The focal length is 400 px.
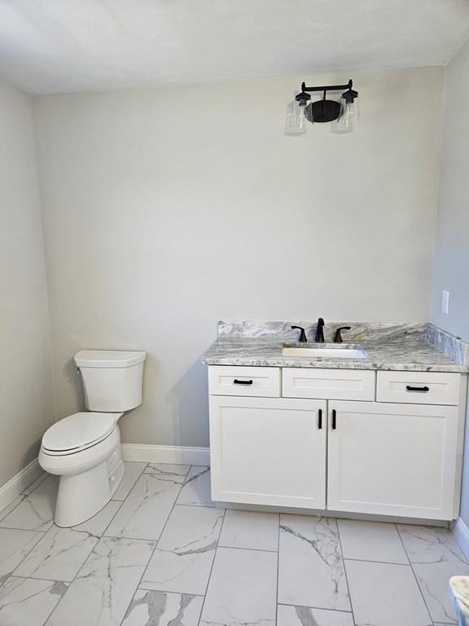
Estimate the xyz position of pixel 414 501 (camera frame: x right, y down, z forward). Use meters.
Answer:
(0.89, 0.93, 1.96)

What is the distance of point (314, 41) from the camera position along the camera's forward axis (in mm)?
1885

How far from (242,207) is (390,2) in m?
1.17

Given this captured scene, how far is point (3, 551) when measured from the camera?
6.31 ft

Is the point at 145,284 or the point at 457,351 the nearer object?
the point at 457,351

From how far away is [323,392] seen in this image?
197 centimetres

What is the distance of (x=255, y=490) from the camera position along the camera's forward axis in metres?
2.09

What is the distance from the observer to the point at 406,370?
1890mm

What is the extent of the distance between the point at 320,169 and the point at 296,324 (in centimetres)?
92

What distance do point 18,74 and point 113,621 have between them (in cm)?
270

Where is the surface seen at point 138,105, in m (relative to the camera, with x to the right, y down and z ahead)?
(-0.58, -1.26, 2.41)

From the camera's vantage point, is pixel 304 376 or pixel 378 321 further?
pixel 378 321

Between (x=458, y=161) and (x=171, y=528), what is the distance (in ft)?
7.72

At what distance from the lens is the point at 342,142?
2.27 m

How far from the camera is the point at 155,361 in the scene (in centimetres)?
262

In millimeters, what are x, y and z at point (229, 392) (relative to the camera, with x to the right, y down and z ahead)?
(-27, 409, 2049)

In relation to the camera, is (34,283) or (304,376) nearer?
(304,376)

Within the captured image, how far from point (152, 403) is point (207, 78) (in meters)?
2.03

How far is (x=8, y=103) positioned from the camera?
2291 mm

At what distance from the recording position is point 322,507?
203 cm

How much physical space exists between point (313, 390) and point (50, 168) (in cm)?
211
